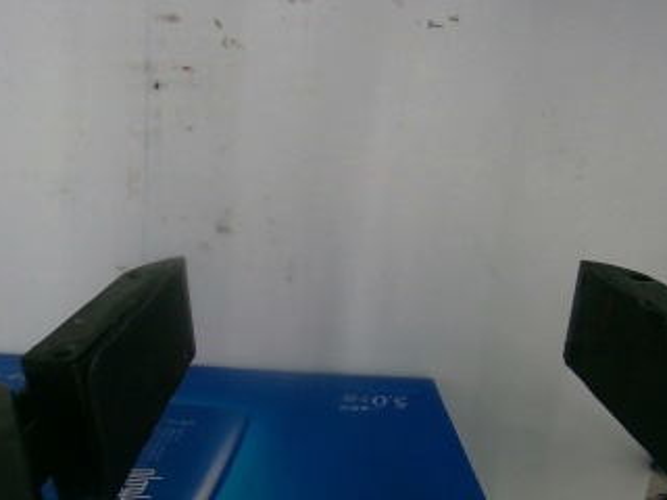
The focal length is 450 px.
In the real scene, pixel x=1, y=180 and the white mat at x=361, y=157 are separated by one hundred eighty-three millimetres, point to point.
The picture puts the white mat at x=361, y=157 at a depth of two hundred twenty-seven millimetres.
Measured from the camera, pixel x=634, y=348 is seventy-six millimetres away.
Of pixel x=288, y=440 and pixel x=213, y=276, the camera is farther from pixel x=213, y=276.
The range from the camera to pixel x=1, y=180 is two hundred twenty-eight millimetres.
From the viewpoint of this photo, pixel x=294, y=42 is two hundred seventeen millimetres away.
